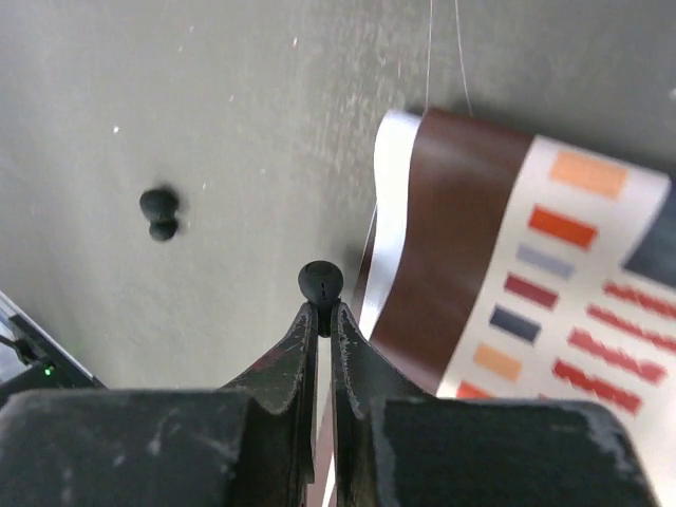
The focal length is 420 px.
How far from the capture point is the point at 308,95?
0.135 meters

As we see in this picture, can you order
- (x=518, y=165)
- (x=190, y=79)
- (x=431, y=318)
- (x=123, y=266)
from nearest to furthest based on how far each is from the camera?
1. (x=518, y=165)
2. (x=431, y=318)
3. (x=190, y=79)
4. (x=123, y=266)

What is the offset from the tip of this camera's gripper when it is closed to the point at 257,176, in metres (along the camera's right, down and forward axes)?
(-0.028, -0.052, 0.015)

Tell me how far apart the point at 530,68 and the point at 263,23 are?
3.32 inches

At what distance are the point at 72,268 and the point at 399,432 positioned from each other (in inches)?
13.91

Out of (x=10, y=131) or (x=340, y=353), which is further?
(x=10, y=131)

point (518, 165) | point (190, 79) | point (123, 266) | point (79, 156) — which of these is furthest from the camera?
point (123, 266)

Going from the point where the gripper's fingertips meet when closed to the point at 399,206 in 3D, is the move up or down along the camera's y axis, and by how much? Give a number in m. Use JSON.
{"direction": "up", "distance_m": 0.035}

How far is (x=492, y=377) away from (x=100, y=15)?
0.696ft

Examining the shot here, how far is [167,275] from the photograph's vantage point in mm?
237

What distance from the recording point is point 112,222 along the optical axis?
9.78 inches

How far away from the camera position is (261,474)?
37mm

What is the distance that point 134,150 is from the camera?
20.3cm

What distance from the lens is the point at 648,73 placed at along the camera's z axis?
86mm

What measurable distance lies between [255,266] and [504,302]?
0.109 meters

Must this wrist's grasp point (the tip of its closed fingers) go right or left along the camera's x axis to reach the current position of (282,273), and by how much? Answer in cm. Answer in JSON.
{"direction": "left", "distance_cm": 2.0}

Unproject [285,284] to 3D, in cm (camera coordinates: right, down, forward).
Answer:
(-2.3, 1.2, 18.2)

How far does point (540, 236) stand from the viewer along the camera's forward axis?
0.101m

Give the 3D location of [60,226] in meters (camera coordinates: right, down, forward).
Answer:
(-0.200, -0.022, 0.295)

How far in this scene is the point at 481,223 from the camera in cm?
11.0

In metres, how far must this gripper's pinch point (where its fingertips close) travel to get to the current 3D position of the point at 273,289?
0.047

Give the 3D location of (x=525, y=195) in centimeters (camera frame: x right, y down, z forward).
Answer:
(4.4, -1.4, 9.6)

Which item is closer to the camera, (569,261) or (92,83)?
(569,261)

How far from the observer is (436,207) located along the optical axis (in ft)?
0.379

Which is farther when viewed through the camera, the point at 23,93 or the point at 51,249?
the point at 51,249

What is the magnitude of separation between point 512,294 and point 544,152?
45 millimetres

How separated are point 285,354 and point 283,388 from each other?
0.020 metres
